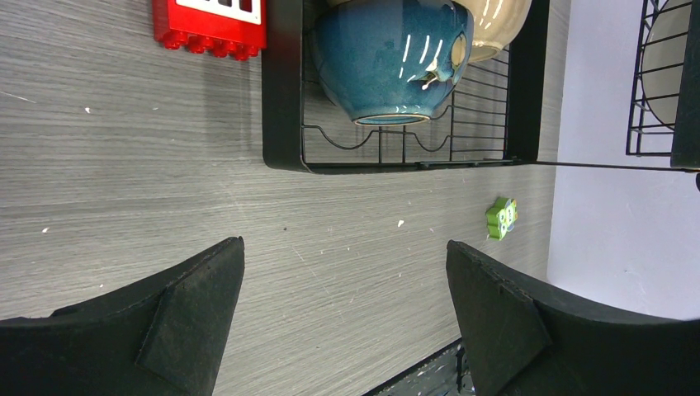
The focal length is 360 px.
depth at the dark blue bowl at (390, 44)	8.7 inches
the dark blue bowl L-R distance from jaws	1.1 inches to the right
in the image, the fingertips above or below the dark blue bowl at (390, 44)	below
